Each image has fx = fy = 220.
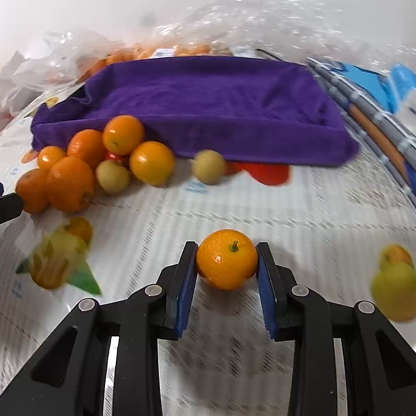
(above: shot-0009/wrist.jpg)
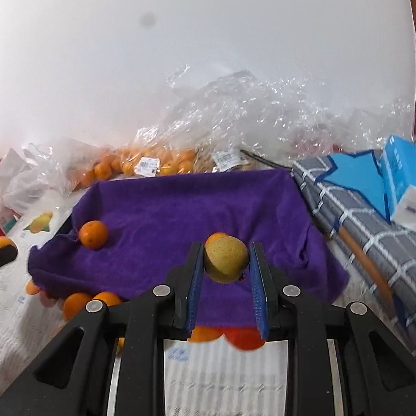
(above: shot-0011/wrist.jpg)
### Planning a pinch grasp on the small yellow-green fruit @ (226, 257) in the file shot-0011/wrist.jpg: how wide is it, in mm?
About 23 mm.

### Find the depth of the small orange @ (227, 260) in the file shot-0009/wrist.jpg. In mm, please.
About 98 mm.

